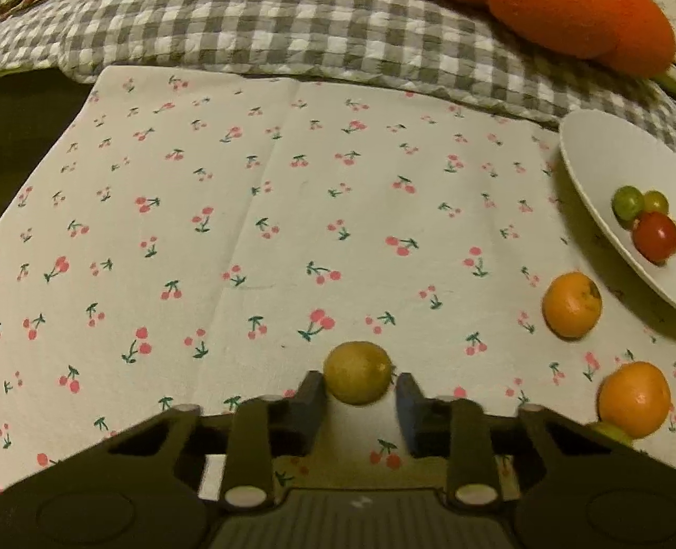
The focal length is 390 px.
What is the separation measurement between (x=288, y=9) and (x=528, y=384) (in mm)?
325

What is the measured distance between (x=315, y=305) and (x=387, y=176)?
10.0cm

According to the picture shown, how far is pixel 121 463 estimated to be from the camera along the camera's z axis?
0.063m

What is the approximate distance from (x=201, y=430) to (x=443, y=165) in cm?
21.9

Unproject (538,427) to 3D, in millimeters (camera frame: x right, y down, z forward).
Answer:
(47, 36, 79)

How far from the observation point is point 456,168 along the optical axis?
0.805 ft

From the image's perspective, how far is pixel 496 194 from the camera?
241 mm

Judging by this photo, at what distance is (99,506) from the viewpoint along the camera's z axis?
50 mm

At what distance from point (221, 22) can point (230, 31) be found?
0.55 inches

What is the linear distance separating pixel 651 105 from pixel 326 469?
0.465 meters

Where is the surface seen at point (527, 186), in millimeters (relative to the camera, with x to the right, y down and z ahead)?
(133, -64, 252)

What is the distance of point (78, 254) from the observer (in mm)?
190

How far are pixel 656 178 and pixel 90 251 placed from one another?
1.433 feet

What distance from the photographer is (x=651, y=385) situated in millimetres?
142

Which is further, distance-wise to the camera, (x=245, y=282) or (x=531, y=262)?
(x=531, y=262)

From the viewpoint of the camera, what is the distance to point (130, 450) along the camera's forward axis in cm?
7.4

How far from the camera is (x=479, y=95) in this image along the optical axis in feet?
0.931

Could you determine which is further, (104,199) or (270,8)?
(270,8)

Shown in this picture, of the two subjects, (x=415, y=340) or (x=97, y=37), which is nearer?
(x=415, y=340)

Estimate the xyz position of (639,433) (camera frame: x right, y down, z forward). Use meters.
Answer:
(0.150, 0.079, 0.141)

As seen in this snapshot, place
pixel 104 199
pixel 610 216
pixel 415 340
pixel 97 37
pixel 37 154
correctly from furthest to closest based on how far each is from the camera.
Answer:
pixel 37 154, pixel 97 37, pixel 610 216, pixel 104 199, pixel 415 340

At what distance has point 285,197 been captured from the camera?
223 mm

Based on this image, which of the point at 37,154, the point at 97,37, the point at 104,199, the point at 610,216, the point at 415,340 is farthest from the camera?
the point at 37,154
